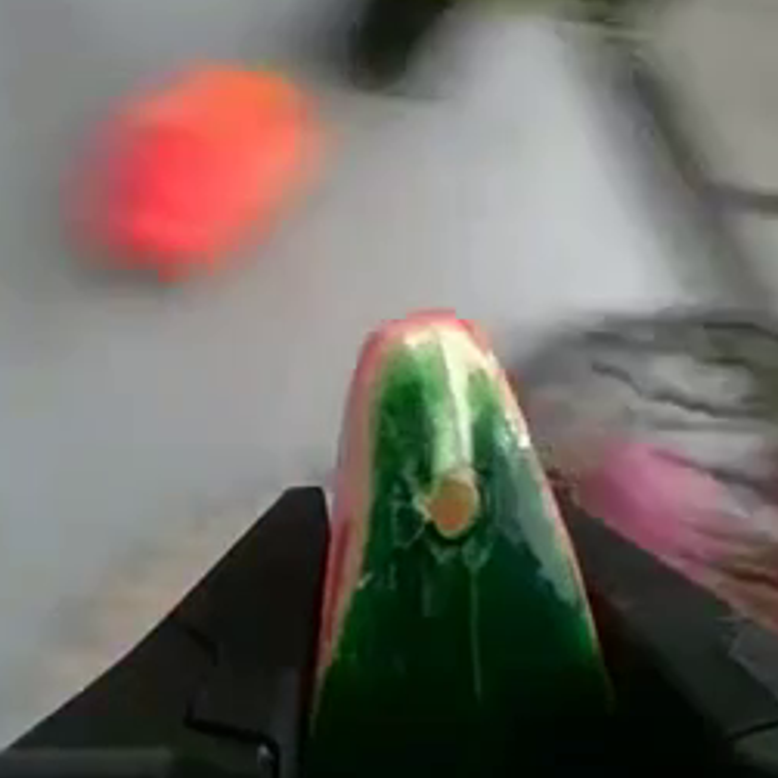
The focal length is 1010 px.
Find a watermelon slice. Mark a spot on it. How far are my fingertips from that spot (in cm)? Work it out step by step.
Where the fingertips would meet: pixel (448, 543), depth ≈ 10.9 cm
Watermelon slice: pixel (463, 680), depth ≈ 6.9 cm
Forward = object depth − fingertip depth = 6.9 − 10.9 = -4.0 cm
Right of the fingertips ≈ -0.3 cm
Down from the fingertips ≈ 0.3 cm
Straight-line distance = √(forward² + right² + down²) = √((-4.0)² + (-0.3)² + 0.3²) = 4.0 cm
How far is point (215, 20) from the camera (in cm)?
49.1
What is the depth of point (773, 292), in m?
0.503
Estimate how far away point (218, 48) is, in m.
0.481
